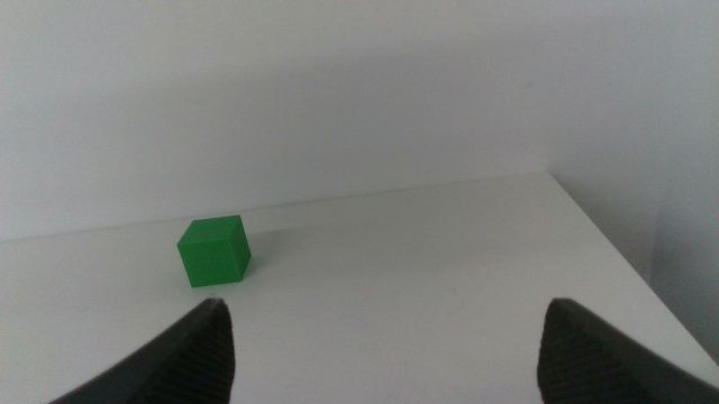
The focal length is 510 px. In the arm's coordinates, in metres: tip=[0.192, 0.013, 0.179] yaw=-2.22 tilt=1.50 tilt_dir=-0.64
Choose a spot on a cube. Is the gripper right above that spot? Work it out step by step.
Cube: at (214, 246)
Spot straight below the gripper: below the image
Error right in the image: about -0.163 m
Error up in the image: about 0.331 m
Image right, in the arm's axes = (cos(yaw), sin(yaw)) = (cos(-2.22), sin(-2.22)) = (-0.605, -0.797)
Image up, in the arm's axes = (-sin(yaw), cos(yaw)) = (0.797, -0.605)
Move = error right * image right + error up * image up = -0.163 * (-0.605, -0.797) + 0.331 * (0.797, -0.605) = (0.362, -0.070) m
New position = tip + move = (0.192, 0.013) + (0.362, -0.070) = (0.554, -0.057) m
Length of the move = sqrt(0.362^2 + (-0.070)^2) = 0.369 m
Lined up (within 0.02 m)? 0.369 >= 0.02, so no
